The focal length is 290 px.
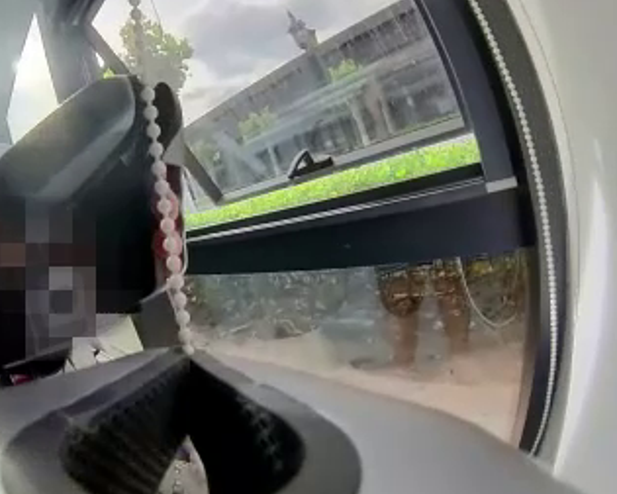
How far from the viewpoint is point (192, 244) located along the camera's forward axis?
1.825 feet

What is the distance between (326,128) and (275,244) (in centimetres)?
38.8

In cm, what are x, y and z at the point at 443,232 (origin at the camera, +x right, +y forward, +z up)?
(15.9, 36.2, 1.5)

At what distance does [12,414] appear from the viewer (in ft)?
0.138

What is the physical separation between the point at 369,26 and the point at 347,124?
0.224 metres

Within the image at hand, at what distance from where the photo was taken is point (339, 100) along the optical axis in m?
0.664

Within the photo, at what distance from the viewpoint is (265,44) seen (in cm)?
59.6

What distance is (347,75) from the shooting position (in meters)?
0.621

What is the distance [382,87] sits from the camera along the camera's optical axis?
61.8 centimetres

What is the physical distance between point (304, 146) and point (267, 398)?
746 mm

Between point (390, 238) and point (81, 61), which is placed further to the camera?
point (81, 61)

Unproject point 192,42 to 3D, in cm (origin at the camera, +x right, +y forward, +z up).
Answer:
(-25.7, 60.7, 52.4)

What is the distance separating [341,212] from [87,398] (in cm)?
36.1

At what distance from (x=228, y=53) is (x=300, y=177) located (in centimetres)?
37.4

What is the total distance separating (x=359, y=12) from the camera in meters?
0.516

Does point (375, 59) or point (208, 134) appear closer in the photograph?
point (375, 59)

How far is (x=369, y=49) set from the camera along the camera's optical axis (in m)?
0.572

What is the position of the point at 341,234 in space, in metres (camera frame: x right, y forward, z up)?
(0.045, 0.415, 0.017)

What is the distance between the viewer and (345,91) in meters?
0.644

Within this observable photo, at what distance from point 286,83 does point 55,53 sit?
0.674 meters

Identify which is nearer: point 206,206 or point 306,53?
point 306,53
